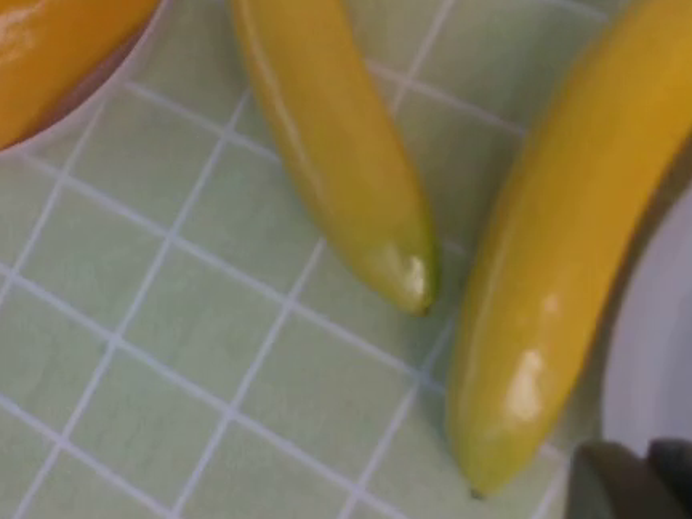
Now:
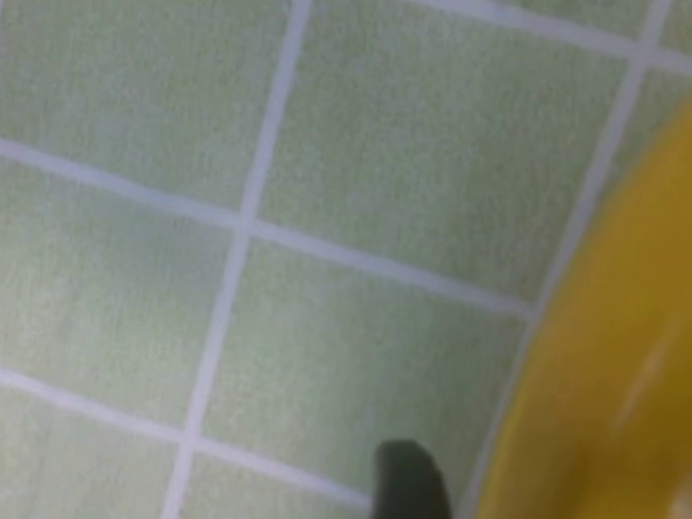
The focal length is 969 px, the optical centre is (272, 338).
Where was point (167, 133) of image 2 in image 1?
[395, 19]
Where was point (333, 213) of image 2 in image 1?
[470, 69]
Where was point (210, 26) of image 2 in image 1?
out of view
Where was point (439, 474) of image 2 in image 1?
on the gripper
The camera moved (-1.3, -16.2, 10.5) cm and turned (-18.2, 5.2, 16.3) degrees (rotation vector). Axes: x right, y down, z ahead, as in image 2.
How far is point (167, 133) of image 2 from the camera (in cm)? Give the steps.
Same point in image 1: (395, 19)
Lens distortion: small
Corrected for the turn = (395, 19) rotated by (18.2, -5.2, -16.3) degrees = (161, -385)
Parallax in y = -385 - 133 = -518 px
Pixels from centre = -385 - 338 = -723 px
Depth = (focal length * move down - pixels from centre * move ahead) / parallax = (969 * (-16.2) - (-723) * 10.5) / (-518) = (-15697.8 - (-7591.5)) / (-518) = -8106.3 / (-518) = 15.6 cm
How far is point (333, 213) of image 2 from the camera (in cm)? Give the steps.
Same point in image 1: (470, 69)
Lens distortion: small
Corrected for the turn = (470, 69) rotated by (18.2, -5.2, -16.3) degrees = (261, -341)
Parallax in y = -341 - 213 = -554 px
Pixels from centre = -341 - 338 = -679 px
Depth = (focal length * move down - pixels from centre * move ahead) / parallax = (969 * (-16.2) - (-679) * 10.5) / (-554) = (-15697.8 - (-7129.5)) / (-554) = -8568.3 / (-554) = 15.5 cm
